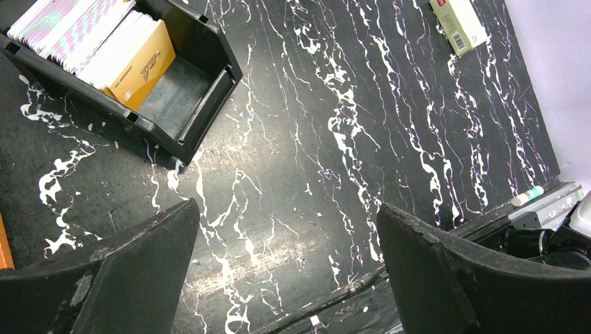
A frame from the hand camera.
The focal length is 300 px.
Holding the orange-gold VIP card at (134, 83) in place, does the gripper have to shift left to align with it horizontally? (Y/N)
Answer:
Y.
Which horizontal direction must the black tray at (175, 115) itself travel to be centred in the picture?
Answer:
Right.
